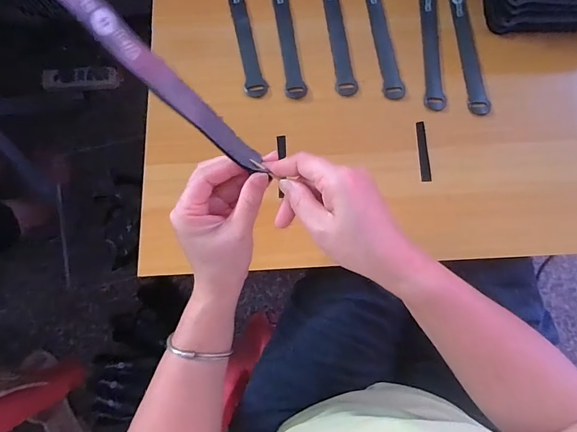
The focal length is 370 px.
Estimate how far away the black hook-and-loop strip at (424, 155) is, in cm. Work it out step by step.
Edges: (420, 121), (427, 182)
Actual size ≈ 6.9 cm
Size in the image = √((427 − 420)² + (182 − 121)²) = 61 px
Distance from the camera = focal length × actual size ÷ size in the image = 370 × 6.9 ÷ 61 = 41.9 cm
